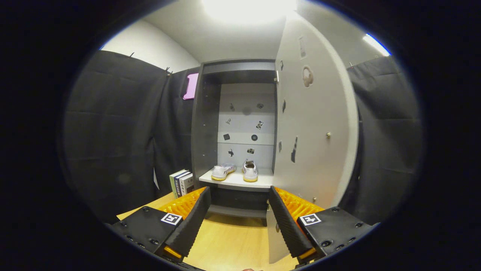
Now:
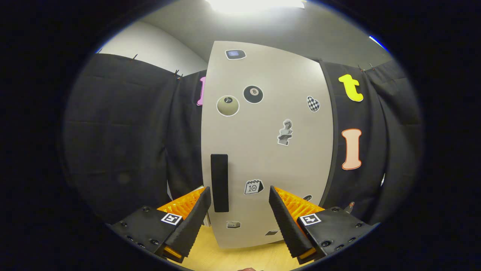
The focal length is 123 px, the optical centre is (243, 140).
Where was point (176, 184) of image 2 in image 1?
[162, 170]
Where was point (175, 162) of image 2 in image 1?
[162, 150]
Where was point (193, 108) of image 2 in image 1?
[180, 102]
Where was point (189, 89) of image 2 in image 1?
[177, 85]
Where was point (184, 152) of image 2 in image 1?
[170, 141]
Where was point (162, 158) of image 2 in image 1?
[150, 147]
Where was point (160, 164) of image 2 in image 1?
[148, 152]
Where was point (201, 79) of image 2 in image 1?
[188, 76]
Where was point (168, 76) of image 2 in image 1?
[159, 73]
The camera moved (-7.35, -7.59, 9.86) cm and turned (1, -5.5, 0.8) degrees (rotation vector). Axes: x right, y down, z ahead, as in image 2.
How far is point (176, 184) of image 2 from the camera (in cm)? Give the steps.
Match in image 1: (162, 170)
Lens distortion: too large to triangulate
Depth by eye ≈ 89.8 cm
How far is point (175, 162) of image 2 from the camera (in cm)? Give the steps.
Match in image 1: (162, 150)
Lens distortion: too large to triangulate
Depth by eye ≈ 89.6 cm
